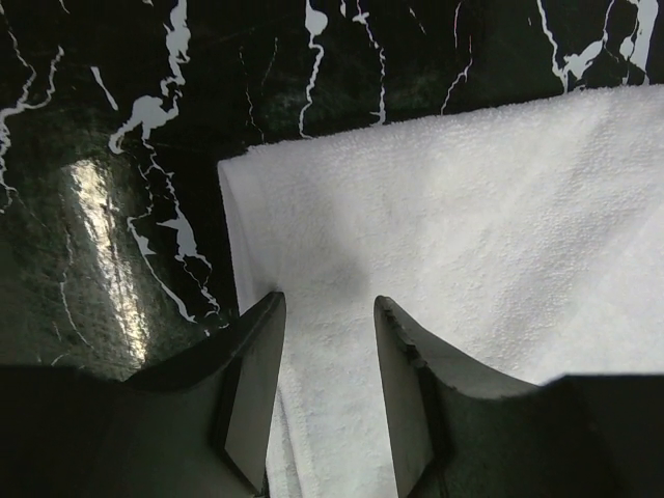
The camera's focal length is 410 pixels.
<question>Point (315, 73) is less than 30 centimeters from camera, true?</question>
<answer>yes</answer>
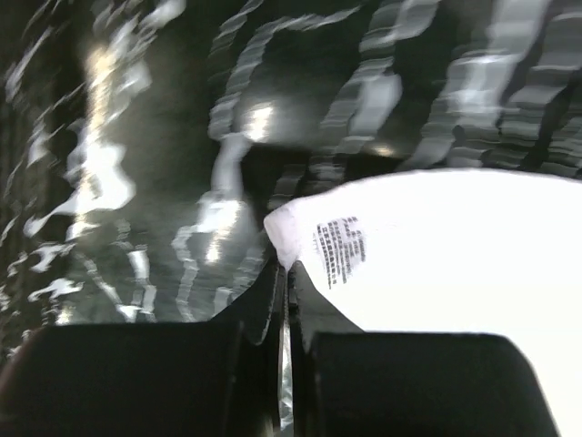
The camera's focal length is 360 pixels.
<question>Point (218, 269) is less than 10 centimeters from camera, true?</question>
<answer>no</answer>
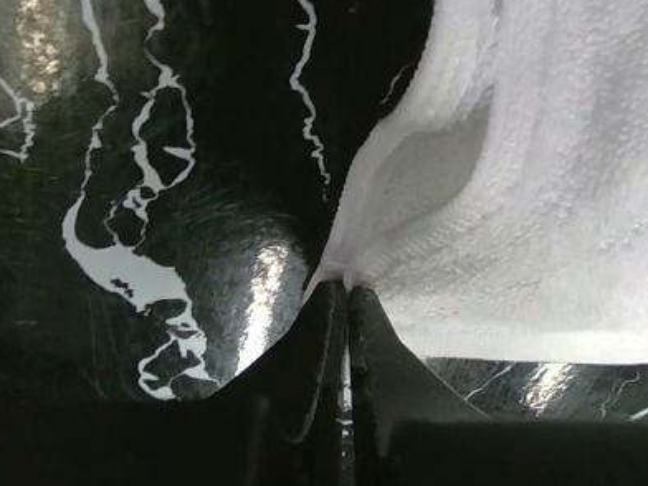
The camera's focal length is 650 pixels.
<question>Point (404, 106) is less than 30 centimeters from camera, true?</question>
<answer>yes</answer>
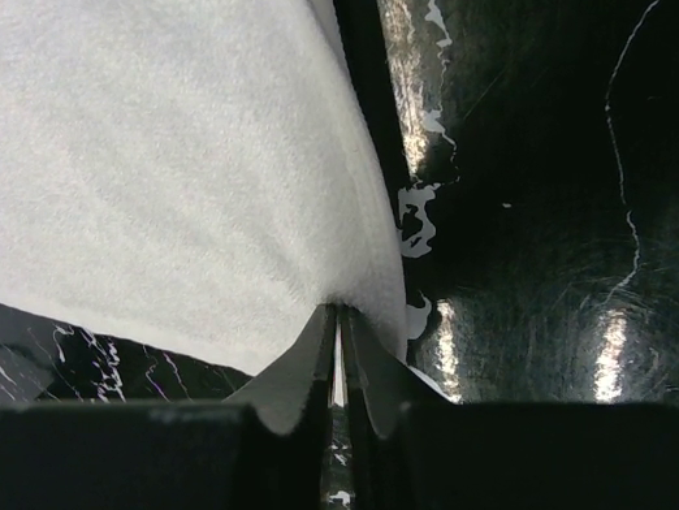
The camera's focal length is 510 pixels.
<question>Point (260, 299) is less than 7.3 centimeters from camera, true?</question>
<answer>no</answer>
